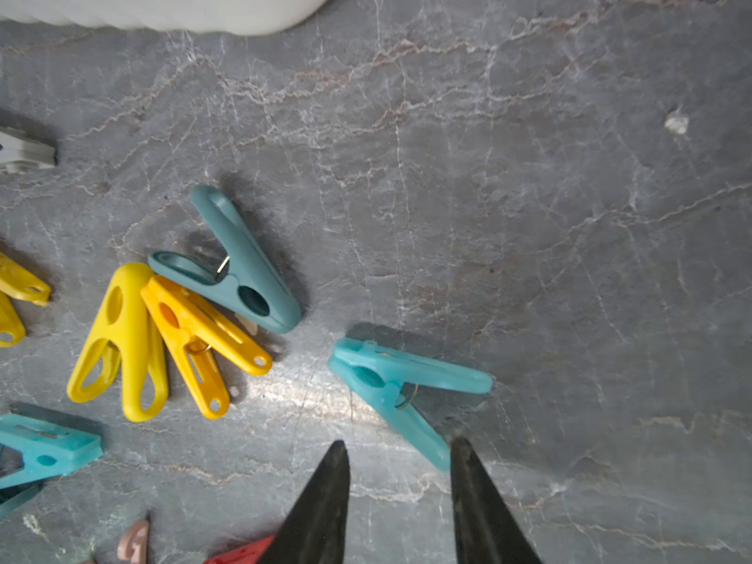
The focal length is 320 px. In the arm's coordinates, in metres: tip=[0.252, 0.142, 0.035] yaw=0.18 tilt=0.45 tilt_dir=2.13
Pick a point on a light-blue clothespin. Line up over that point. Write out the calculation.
Light-blue clothespin: pixel (389, 382)
Spot straight below the gripper: (403, 432)
Offset right in the picture ~ -0.004 m
Offset up in the picture ~ 0.016 m
Picture right, in the arm's axes = (cos(yaw), sin(yaw)) = (cos(0.18), sin(0.18)) = (0.984, 0.179)
Picture up, in the arm's axes = (-sin(yaw), cos(yaw)) = (-0.179, 0.984)
Move = offset right * picture right + offset up * picture up = -0.004 * (0.984, 0.179) + 0.016 * (-0.179, 0.984) = (-0.007, 0.015) m
Target = tip + move = (0.252, 0.142) + (-0.007, 0.015) = (0.245, 0.157) m
Distance to move = sqrt((-0.007)**2 + 0.015**2) = 0.017 m
Lined up before moving (within 0.02 m)? 0.017 < 0.02, so yes
